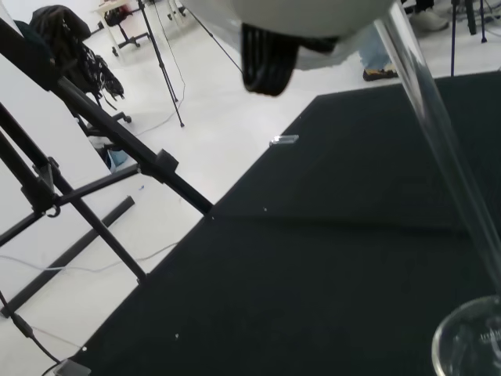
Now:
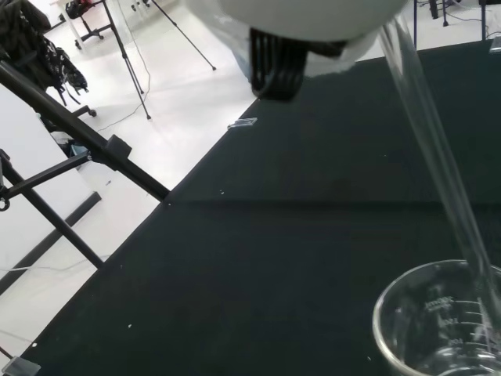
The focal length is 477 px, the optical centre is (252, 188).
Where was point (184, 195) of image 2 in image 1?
[227, 210]
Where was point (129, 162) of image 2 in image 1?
[177, 176]
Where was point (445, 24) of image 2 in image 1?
[484, 41]
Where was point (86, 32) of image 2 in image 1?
[123, 40]
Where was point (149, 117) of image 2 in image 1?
[182, 125]
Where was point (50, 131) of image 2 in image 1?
[87, 136]
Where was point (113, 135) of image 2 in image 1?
[163, 150]
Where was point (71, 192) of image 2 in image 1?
[106, 196]
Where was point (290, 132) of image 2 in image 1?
[333, 151]
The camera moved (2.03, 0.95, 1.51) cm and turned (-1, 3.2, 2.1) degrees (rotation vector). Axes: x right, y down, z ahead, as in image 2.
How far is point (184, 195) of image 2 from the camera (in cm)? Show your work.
In image 1: (227, 210)
Lens distortion: small
Without the rotation = (227, 210) rotated by (1, -3.2, -2.1) degrees = (201, 203)
Parallax in x = 201 - 184 = 17 px
Pixels from centre = 201 - 252 = -51 px
Depth = (focal length * move right - pixels from centre * move ahead) / parallax = (477 * 2.03 - (-51) * 1.51) / 17 = (968.31 - (-77.01)) / 17 = 1045.32 / 17 = 61.5 cm
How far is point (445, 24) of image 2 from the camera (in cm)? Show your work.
In image 1: (484, 41)
Lens distortion: small
Without the rotation = (484, 41) rotated by (1, -3.2, -2.1) degrees = (448, 28)
Parallax in y = 28 - 24 = 4 px, too small to triangulate
Estimated depth ≈ 268.1 cm
